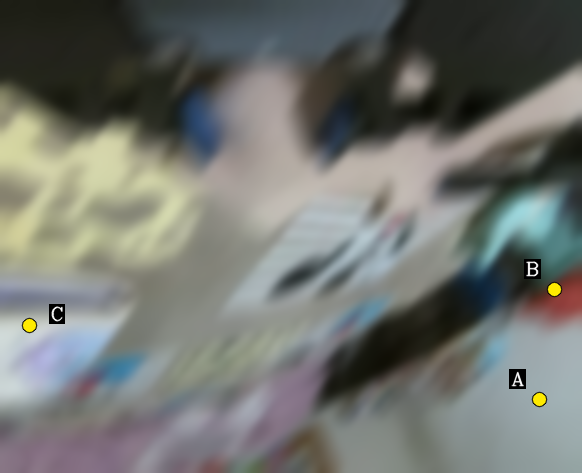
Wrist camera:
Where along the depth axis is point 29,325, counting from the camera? 17.4 cm from the camera.
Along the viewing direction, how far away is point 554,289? Point 554,289 sits about 100.5 cm away.
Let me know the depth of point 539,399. Estimated at 133.9 cm.
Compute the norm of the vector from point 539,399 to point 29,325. I get 207.6 cm.
